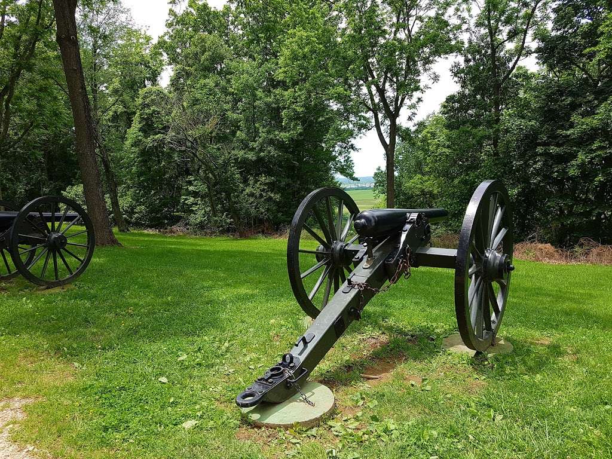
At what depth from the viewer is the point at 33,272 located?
24.7 ft

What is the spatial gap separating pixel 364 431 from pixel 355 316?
96 cm

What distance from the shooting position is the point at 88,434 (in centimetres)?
258

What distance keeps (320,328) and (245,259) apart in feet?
25.0

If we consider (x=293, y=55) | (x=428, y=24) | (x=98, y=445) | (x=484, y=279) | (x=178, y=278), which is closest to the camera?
(x=98, y=445)

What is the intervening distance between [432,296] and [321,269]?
303cm

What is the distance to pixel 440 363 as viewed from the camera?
375cm

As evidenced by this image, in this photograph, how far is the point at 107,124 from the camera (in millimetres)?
24469

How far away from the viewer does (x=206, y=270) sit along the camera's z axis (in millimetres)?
8625

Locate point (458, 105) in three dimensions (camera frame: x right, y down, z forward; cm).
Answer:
(736, -600, 1919)

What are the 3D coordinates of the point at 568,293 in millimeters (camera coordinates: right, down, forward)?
(4624, 1134, 6996)

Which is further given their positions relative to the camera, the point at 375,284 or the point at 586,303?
the point at 586,303

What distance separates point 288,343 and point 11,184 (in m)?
27.8

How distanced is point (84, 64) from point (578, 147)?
21.4 m

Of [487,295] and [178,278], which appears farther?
[178,278]

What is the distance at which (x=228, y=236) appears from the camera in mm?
20438

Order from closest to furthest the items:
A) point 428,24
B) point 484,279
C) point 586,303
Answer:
1. point 484,279
2. point 586,303
3. point 428,24

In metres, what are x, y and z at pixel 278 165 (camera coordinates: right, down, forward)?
(-1.55, -3.55, 22.14)

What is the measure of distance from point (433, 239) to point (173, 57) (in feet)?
79.0

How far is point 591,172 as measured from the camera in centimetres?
1344

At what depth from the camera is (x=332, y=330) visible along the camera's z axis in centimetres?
308

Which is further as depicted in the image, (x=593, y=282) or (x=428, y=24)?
(x=428, y=24)

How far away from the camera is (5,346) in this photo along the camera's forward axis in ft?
13.2
